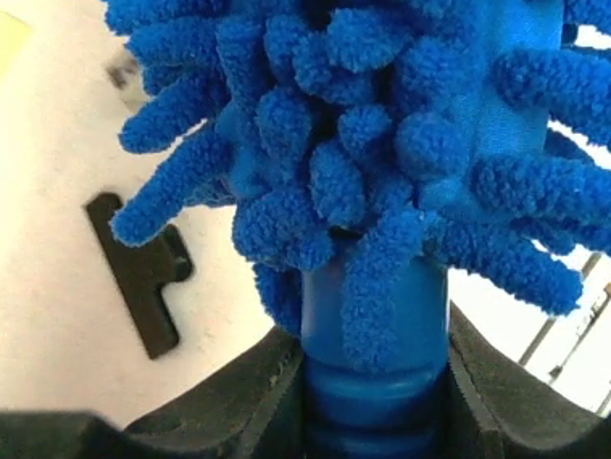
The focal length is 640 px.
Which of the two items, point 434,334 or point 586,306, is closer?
point 434,334

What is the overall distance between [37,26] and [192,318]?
21.2cm

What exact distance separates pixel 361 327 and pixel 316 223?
0.017 m

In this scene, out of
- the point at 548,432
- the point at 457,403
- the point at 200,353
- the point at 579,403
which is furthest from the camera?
the point at 200,353

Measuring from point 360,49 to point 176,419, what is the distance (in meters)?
0.050

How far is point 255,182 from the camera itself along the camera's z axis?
96 mm

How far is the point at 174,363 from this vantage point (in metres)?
0.366

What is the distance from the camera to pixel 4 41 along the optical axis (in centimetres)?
41.7

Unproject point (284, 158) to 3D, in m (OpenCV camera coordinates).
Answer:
(-0.003, -0.010, 0.089)

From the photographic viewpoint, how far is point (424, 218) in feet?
0.282

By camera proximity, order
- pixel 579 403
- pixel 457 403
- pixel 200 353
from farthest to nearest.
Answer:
pixel 200 353, pixel 579 403, pixel 457 403

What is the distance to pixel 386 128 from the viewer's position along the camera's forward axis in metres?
0.082

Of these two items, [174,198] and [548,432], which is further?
[174,198]

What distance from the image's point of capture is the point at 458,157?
0.256ft

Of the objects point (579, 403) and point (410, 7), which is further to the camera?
point (579, 403)

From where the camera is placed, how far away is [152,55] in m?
0.101

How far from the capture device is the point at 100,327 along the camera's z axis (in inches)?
14.81

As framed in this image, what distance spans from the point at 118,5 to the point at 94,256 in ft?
0.989

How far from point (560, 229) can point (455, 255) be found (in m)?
0.015

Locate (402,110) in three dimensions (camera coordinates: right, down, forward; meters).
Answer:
(0.013, -0.016, 0.082)

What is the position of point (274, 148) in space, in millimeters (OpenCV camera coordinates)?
(-4, -11, 88)

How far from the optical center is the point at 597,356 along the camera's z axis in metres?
0.334
